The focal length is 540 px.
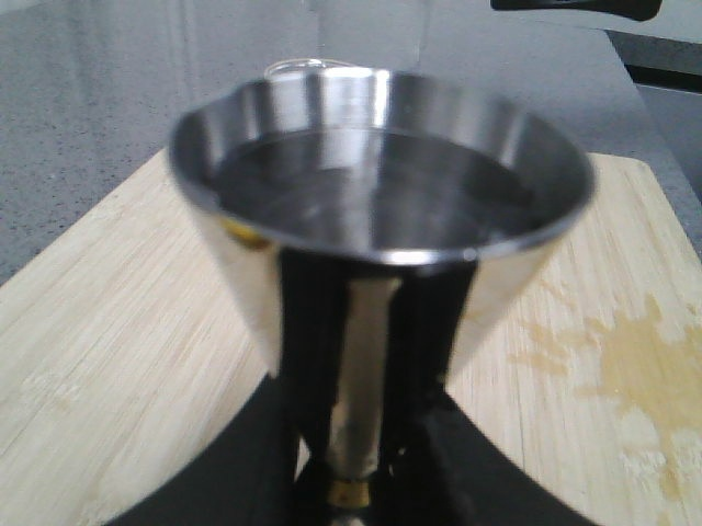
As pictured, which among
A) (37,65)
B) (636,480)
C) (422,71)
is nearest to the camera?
(636,480)

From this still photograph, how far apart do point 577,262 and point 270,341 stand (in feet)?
0.679

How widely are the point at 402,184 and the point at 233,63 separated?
0.423 metres

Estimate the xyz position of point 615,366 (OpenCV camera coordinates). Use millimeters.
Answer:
(94, 45, 194)

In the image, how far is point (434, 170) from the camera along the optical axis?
4.27 inches

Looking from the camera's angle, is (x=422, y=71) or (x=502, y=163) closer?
(x=502, y=163)

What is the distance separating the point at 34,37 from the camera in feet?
1.641

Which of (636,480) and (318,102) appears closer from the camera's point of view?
(318,102)

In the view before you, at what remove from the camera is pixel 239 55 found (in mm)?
508

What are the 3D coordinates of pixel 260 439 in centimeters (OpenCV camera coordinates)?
(-1.2, 2.7, 7.3)

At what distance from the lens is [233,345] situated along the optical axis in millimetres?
189

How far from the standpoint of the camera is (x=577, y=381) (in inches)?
7.35

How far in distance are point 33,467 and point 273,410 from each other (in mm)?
106

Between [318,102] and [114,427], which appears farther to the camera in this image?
[114,427]

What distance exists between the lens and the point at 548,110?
453mm

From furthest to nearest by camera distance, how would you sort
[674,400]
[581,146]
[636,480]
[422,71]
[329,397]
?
[422,71] > [581,146] > [674,400] > [636,480] > [329,397]

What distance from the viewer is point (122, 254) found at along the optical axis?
0.227 meters

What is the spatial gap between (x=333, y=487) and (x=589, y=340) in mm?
147

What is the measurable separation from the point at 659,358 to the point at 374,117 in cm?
15.6

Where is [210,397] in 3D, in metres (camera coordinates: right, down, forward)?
(-0.045, 0.049, 0.171)

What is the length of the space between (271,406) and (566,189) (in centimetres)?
5.8

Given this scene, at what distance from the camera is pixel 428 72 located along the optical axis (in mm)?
509

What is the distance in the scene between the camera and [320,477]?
89 millimetres
